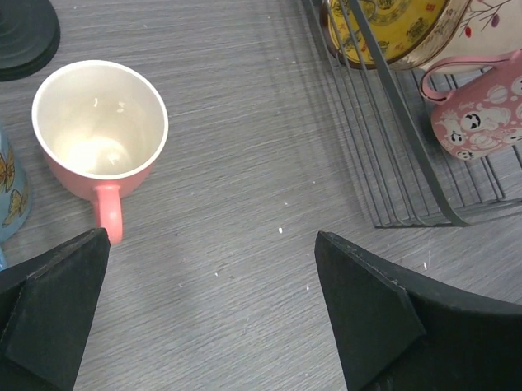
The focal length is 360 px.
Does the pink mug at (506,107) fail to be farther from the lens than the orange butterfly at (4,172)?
No
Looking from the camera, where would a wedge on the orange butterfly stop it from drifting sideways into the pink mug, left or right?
Right
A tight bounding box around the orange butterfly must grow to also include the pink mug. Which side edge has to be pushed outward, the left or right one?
Right
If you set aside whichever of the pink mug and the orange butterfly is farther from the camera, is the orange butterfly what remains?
Yes
